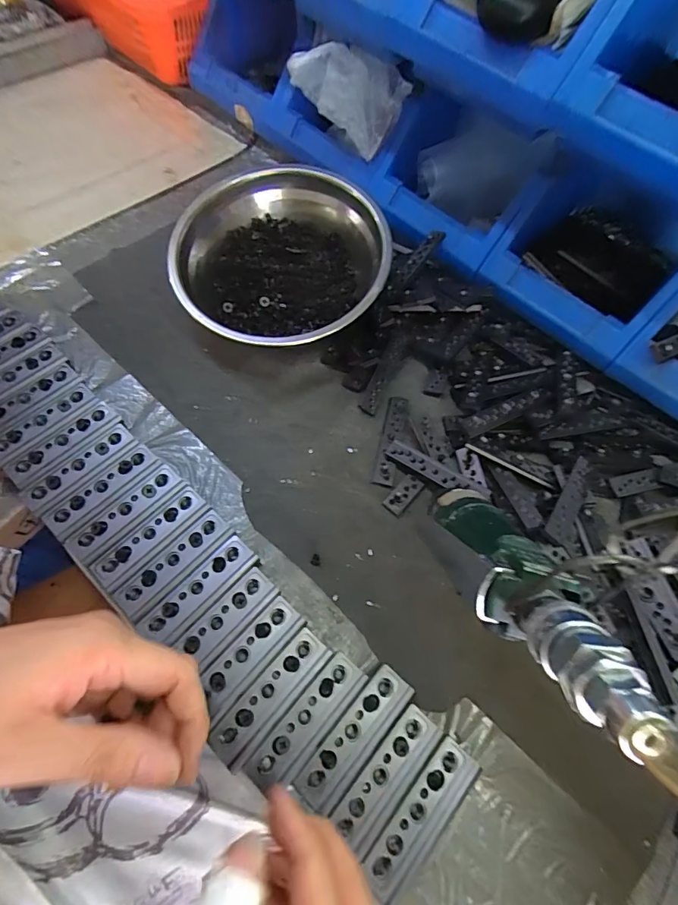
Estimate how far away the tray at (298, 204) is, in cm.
41.4
